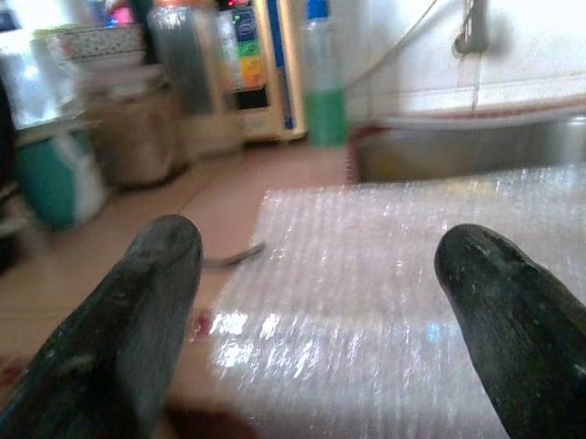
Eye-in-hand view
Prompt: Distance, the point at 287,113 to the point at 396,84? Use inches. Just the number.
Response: 9.9

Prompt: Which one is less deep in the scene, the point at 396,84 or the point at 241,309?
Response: point at 241,309

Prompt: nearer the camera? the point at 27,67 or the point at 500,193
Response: point at 500,193

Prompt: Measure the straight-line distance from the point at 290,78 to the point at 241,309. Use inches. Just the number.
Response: 15.9

